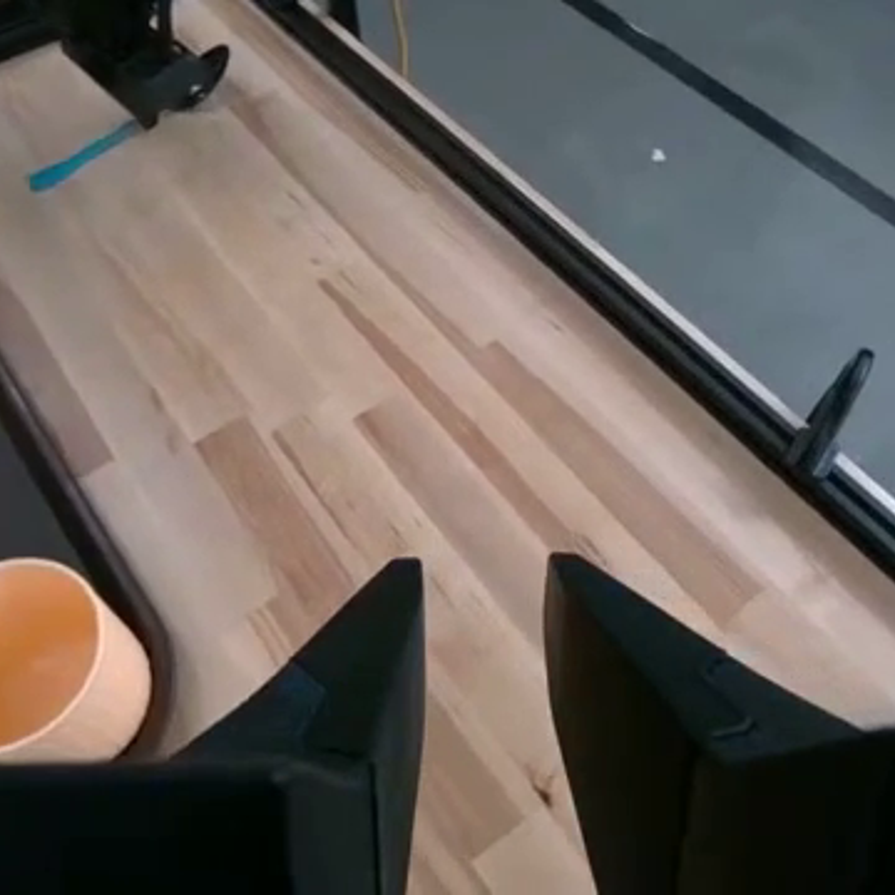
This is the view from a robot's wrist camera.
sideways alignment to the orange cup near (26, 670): Left by 198 millimetres
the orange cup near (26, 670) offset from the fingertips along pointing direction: 239 millimetres
